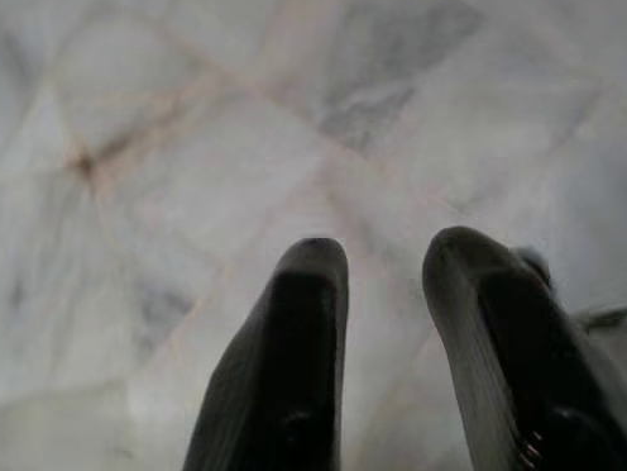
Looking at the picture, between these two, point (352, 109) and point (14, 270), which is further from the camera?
point (14, 270)

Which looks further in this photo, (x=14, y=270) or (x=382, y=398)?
(x=14, y=270)

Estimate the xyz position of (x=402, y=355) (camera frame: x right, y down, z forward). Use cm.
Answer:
(12.0, 16.0, 68.5)

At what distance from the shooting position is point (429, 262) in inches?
3.85

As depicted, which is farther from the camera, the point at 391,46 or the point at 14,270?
the point at 14,270

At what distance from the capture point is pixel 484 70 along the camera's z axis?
26.04 inches

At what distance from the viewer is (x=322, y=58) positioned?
0.704 m

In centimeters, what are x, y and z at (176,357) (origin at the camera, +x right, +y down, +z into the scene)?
(-19.4, 17.4, 75.2)

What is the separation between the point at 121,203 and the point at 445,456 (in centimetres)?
57.5

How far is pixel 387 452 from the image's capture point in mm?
692

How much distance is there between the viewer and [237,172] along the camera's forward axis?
0.728m

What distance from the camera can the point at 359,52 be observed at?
2.275 ft

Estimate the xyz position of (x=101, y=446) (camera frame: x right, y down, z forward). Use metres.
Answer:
(-0.308, 0.308, 0.783)

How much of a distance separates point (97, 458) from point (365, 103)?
644mm

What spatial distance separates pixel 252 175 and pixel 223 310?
194 millimetres

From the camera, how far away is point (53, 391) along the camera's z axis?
31.46 inches

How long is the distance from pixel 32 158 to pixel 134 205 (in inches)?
8.02

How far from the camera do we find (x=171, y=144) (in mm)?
756

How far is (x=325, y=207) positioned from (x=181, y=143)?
0.761ft

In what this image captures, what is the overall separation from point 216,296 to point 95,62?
42.2 centimetres

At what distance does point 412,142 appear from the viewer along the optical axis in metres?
0.680
